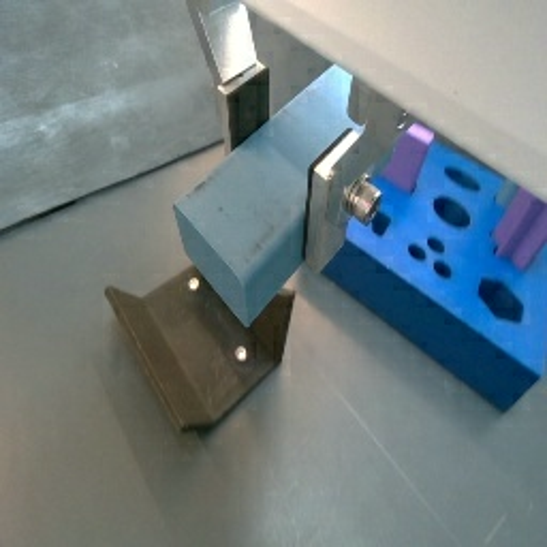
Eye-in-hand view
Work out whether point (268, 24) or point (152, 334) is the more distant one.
That would be point (268, 24).
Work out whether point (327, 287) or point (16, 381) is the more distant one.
That would be point (327, 287).
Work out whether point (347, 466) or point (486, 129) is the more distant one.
That would be point (347, 466).
